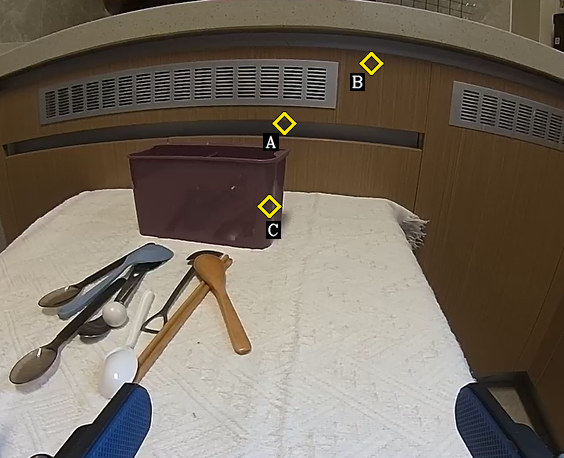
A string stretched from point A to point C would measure 248 mm.
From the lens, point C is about 402 mm away.
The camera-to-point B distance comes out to 535 mm.
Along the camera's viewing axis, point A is 596 mm out.
